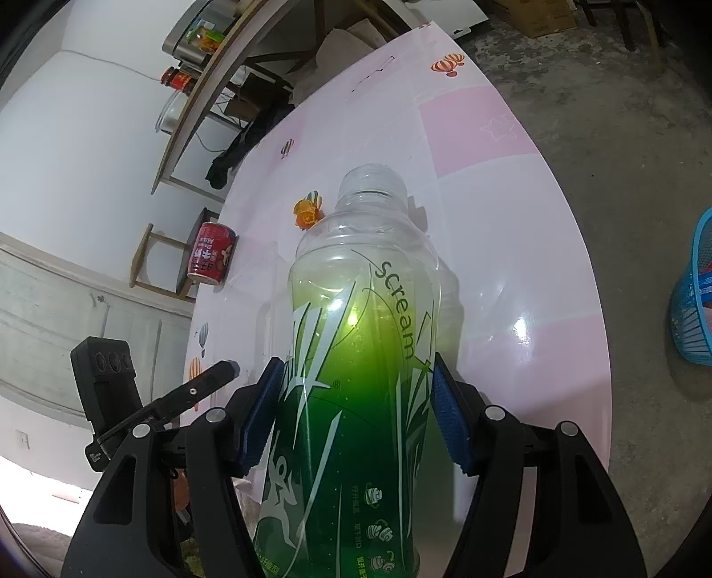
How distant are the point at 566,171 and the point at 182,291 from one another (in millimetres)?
1638

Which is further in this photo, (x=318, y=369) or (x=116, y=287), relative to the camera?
(x=116, y=287)

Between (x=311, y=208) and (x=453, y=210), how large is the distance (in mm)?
139

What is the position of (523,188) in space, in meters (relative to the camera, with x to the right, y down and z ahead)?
(0.092, -0.057, 0.119)

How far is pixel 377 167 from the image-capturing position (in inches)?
5.39

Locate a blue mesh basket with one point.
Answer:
(694, 294)

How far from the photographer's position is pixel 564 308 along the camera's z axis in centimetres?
9.3

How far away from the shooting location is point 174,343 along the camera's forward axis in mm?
1504

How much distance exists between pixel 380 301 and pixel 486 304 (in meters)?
0.061

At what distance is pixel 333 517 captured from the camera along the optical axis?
0.204 ft

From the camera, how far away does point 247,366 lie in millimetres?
268

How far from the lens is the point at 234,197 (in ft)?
1.818

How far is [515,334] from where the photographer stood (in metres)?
0.106

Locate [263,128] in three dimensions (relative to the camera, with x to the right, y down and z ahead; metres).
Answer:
(-0.358, -0.666, 0.919)

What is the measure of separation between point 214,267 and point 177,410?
0.282 metres

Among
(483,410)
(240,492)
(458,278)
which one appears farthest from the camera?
(240,492)

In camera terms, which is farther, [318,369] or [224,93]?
[224,93]

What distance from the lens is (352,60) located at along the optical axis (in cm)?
86.6
